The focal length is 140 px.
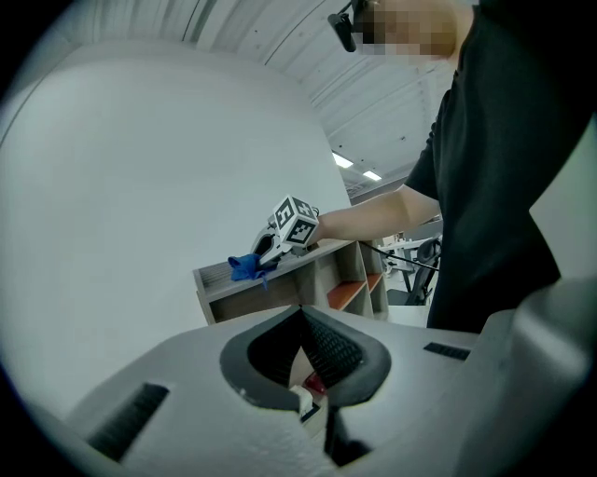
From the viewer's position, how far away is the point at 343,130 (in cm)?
208.4

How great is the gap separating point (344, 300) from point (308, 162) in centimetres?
72.8

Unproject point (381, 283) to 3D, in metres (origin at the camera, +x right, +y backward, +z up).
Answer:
(0.529, -0.798, -0.308)

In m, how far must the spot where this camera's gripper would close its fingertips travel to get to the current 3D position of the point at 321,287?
0.336

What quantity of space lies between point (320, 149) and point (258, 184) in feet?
2.105

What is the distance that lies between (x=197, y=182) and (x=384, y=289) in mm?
1089

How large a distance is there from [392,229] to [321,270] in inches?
14.52

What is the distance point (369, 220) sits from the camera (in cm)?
31.7

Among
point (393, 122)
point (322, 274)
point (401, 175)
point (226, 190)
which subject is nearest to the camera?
point (226, 190)

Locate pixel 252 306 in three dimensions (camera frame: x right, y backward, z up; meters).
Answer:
(-0.142, -0.388, -0.217)

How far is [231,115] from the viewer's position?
482mm

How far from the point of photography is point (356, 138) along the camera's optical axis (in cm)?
234.2

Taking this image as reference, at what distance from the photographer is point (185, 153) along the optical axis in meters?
0.342

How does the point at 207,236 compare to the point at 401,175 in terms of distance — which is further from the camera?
the point at 401,175

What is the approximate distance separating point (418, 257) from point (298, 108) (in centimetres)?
141.6

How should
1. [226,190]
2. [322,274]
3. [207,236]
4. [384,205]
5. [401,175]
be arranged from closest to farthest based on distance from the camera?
[384,205] < [207,236] < [226,190] < [322,274] < [401,175]

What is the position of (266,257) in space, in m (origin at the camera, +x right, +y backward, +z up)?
(-0.078, -0.329, -0.053)

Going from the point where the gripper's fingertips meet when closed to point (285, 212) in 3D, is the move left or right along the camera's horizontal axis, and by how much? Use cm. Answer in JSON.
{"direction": "left", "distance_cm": 3.5}

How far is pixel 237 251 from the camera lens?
1.319 feet

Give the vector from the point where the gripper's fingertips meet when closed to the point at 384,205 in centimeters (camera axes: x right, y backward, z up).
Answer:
(20.3, -20.2, 12.8)

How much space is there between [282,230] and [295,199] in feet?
0.231

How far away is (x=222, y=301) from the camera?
0.337 m

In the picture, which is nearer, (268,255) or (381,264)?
(268,255)

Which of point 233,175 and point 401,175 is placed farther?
point 401,175

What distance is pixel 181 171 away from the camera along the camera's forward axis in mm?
330

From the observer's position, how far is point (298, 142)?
74.4 centimetres

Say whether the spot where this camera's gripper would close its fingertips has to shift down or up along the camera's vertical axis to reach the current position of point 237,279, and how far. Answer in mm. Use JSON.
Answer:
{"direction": "down", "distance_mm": 51}
